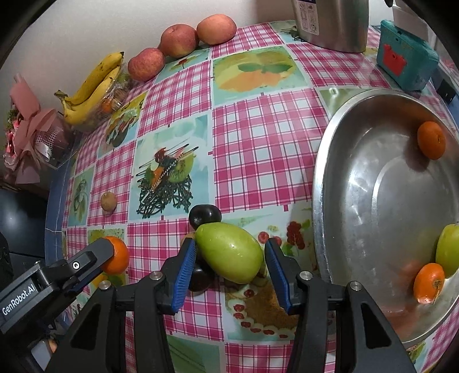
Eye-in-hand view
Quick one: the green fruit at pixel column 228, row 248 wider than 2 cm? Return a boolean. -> True
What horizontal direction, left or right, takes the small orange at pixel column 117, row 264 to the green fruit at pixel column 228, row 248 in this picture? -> Right.
